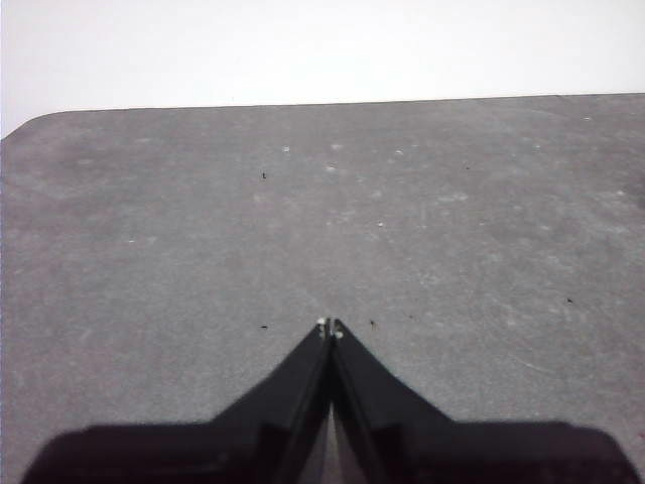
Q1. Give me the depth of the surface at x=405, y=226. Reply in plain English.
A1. The surface at x=405, y=226 appears at a camera distance of 43.1 cm.

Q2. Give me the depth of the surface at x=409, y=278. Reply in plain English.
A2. The surface at x=409, y=278 appears at a camera distance of 36.3 cm.

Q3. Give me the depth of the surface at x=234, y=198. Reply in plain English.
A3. The surface at x=234, y=198 appears at a camera distance of 48.2 cm.

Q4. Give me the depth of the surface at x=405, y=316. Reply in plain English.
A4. The surface at x=405, y=316 appears at a camera distance of 32.6 cm.

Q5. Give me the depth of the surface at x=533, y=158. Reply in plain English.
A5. The surface at x=533, y=158 appears at a camera distance of 57.1 cm.

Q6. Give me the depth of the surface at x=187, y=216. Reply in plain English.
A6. The surface at x=187, y=216 appears at a camera distance of 44.8 cm.

